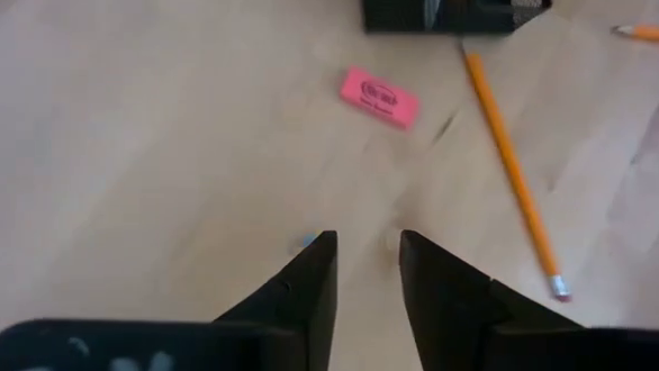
The flat pink rectangular eraser at (380, 97) is at a depth of 23 centimeters.
In terms of distance to the camera, between point (607, 181) and point (309, 251) the larger belongs to point (607, 181).
The depth of point (193, 144) is 21 centimeters.
Measured from the camera, point (24, 41) is 19 centimeters away.
Measured in 3D, the distance from point (24, 41) to the flat pink rectangular eraser at (380, 97) is 20 centimeters.
The distance of point (126, 8) from point (607, 181) is about 34 centimeters.
The distance from the camera to point (317, 72) is 23 centimeters.
